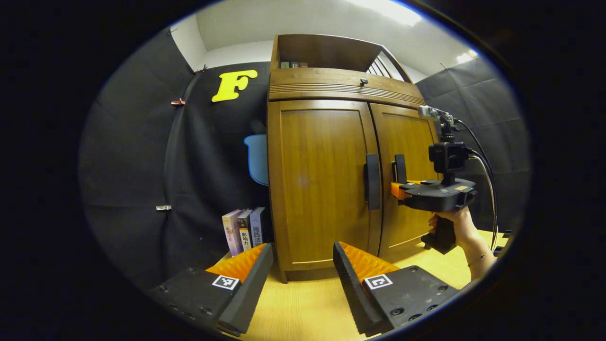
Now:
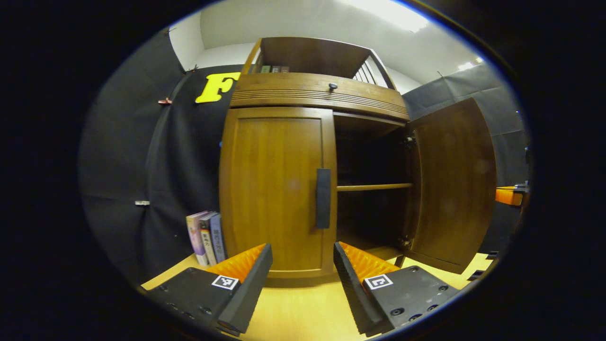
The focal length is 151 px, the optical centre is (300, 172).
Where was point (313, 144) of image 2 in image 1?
[355, 133]
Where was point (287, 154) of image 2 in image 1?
[335, 143]
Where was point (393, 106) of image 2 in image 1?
[414, 99]
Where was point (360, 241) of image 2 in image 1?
hidden
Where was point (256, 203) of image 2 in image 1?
[309, 192]
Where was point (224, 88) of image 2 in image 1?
[240, 86]
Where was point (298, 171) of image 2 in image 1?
[346, 158]
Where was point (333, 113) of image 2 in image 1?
[368, 106]
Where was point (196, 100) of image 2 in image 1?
[212, 99]
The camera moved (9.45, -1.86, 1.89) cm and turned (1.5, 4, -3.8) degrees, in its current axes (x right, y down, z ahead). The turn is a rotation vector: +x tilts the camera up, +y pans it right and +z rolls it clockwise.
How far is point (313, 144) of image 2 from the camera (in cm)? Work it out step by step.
Match in image 1: (355, 133)
Lens distortion: too large to triangulate
Estimated depth ≈ 35.4 cm
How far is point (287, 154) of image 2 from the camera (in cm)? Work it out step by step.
Match in image 1: (335, 143)
Lens distortion: small
Corrected for the turn = (335, 143) rotated by (-1.5, -4, 3.8) degrees = (326, 149)
Parallax in x = 326 - 287 = 39 px
Pixels from centre = 326 - 300 = 26 px
Depth = (focal length · move right - pixels from centre · move ahead) / parallax = (151 · 9.45 - 26 · 1.89) / 39 = (1426.95 - 49.14) / 39 = 1377.81 / 39 = 35.3 cm
